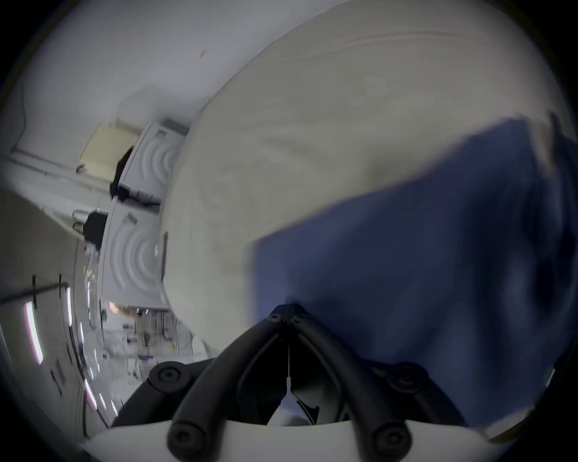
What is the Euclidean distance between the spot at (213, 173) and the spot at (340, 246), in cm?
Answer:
Approximately 28.7 cm.
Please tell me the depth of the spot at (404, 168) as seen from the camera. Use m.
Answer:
The spot at (404, 168) sits about 0.097 m away.
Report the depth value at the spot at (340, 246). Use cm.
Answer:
It's about 12.0 cm away.
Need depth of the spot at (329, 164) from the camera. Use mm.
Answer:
Looks like 137 mm.
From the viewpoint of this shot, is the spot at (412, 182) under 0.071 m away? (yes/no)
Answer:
no
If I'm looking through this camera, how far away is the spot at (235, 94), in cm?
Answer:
About 35.8 cm from the camera.
